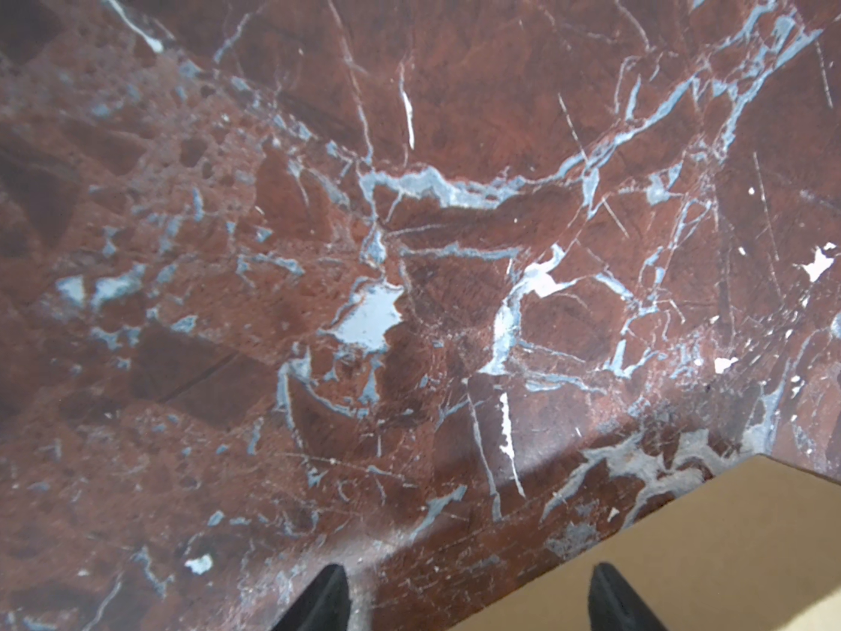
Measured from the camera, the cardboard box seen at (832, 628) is 3.8 in away.
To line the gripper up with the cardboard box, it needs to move 3.4 in right.
